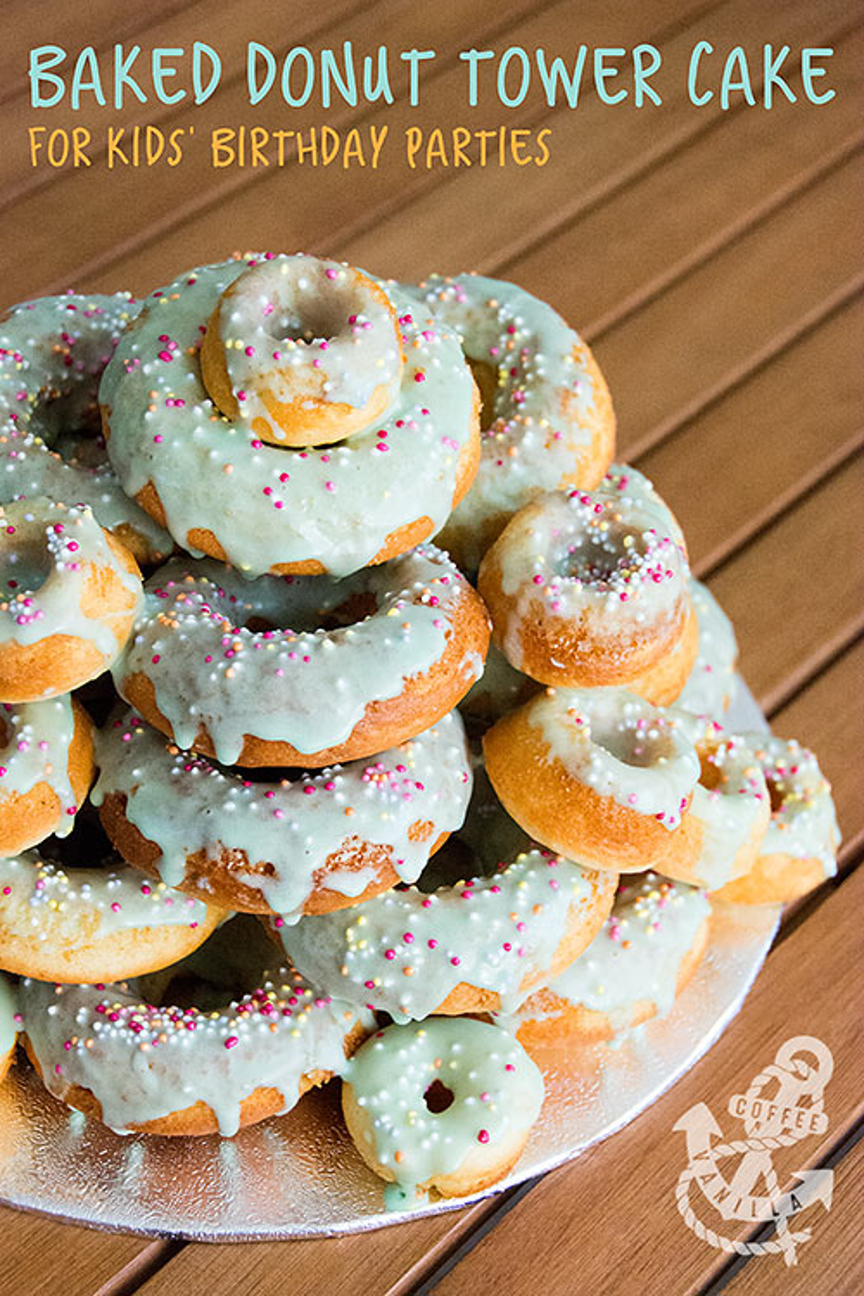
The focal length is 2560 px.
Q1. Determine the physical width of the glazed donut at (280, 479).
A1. 82 millimeters

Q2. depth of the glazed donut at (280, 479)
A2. 556 millimeters

